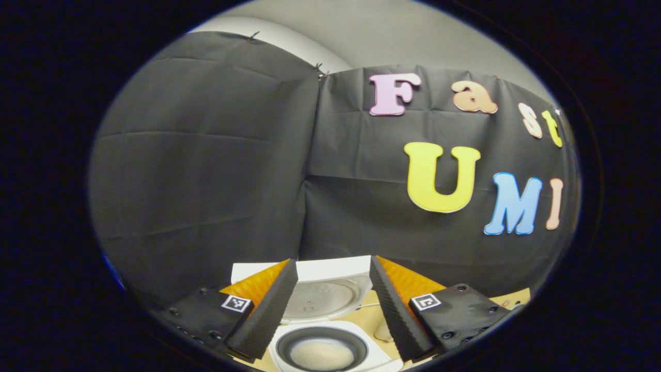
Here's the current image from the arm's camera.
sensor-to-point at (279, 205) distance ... 826 millimetres.
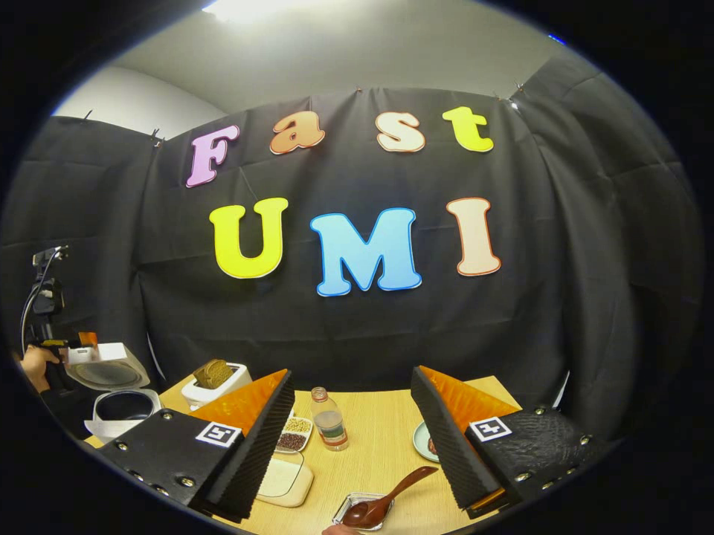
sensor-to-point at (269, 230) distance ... 782 millimetres.
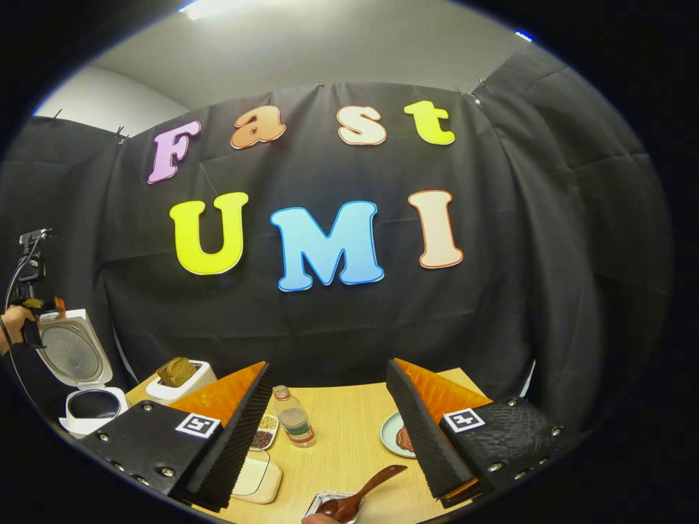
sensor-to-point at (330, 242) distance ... 745 millimetres.
